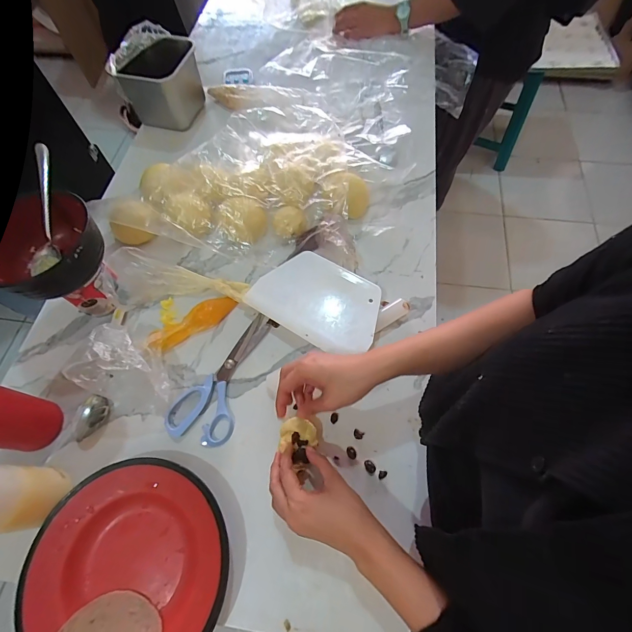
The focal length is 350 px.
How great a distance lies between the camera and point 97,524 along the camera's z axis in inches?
15.66

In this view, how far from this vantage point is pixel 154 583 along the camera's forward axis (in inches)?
15.03

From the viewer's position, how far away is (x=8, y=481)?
35.0cm

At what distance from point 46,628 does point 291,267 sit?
0.484 m

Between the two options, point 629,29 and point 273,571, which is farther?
point 629,29

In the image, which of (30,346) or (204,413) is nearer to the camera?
(204,413)

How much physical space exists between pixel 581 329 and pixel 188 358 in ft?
1.468

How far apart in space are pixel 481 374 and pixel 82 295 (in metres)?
0.495

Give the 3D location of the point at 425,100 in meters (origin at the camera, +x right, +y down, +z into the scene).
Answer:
(0.224, -0.441, 0.715)

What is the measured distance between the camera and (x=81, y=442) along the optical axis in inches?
17.63

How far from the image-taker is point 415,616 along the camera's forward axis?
0.309 meters

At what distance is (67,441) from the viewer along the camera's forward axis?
45.1cm

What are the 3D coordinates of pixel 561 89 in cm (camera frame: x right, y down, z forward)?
(141.1, -130.3, 201.1)

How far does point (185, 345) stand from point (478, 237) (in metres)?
1.702

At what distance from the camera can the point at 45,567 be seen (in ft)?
1.221

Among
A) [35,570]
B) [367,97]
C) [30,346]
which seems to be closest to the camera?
[35,570]

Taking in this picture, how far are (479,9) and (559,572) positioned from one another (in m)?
1.049

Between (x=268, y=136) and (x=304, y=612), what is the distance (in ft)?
2.216

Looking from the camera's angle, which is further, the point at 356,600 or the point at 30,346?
the point at 30,346

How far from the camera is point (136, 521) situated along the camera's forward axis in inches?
15.89

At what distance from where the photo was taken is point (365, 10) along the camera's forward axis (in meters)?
0.797

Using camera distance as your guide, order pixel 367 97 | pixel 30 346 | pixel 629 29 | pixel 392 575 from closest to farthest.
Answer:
pixel 392 575 → pixel 30 346 → pixel 367 97 → pixel 629 29

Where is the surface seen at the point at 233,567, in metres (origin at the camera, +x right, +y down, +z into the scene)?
(-0.090, 0.274, 0.382)
